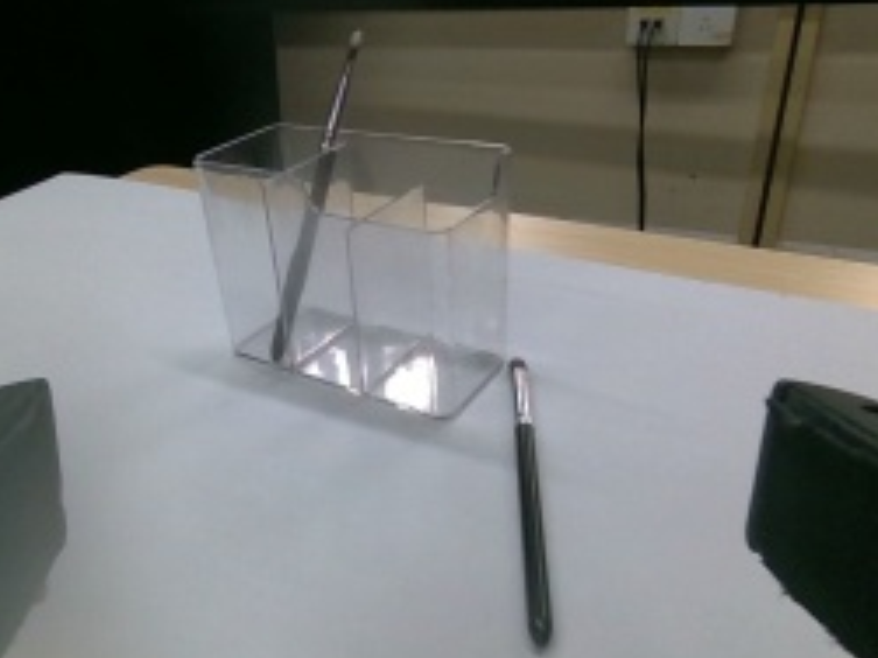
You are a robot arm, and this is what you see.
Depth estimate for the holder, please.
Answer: 11.8 inches.
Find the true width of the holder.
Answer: 5.2 inches.
